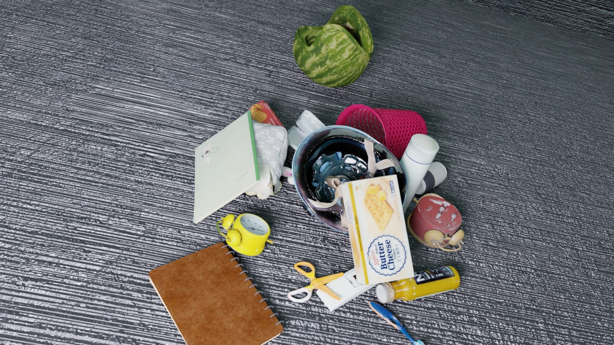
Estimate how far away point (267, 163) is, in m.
0.986
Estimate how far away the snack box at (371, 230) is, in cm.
88.4
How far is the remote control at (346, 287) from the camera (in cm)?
90.2
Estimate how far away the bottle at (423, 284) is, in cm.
92.1
